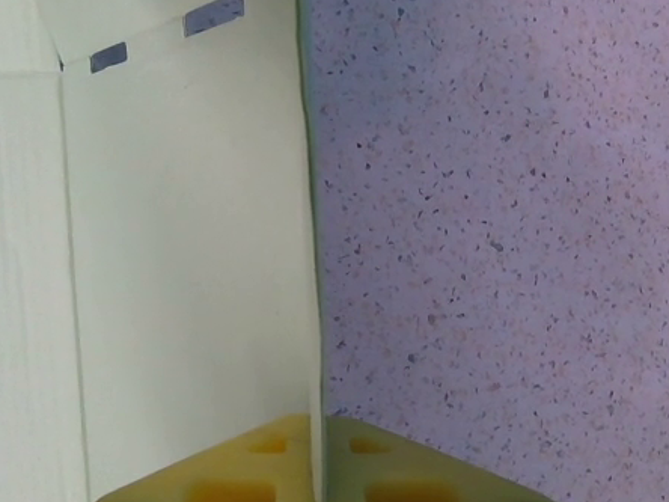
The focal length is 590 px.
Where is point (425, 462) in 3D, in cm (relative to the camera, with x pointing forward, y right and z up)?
(7.5, 1.1, -2.6)

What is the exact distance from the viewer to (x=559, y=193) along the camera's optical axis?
0.269 meters

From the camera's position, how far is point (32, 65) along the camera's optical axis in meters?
0.176

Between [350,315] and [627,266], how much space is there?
151mm

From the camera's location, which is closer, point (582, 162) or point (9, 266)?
point (9, 266)

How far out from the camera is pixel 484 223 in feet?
0.822

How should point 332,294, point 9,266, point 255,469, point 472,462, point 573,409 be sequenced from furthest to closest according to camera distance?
point 573,409
point 472,462
point 332,294
point 9,266
point 255,469

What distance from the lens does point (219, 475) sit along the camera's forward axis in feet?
0.238

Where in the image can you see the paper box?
(174, 235)

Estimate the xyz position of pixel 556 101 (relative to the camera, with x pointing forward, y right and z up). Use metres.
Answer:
(0.268, 0.101, 0.068)

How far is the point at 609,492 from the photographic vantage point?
0.283 meters

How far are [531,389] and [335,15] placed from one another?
6.96 inches

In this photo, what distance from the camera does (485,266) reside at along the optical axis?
251mm

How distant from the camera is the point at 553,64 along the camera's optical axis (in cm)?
26.7

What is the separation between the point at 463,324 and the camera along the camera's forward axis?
0.246 meters

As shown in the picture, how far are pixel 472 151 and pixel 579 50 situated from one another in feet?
0.266

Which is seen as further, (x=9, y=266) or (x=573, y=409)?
(x=573, y=409)

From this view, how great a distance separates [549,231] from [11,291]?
0.215 metres
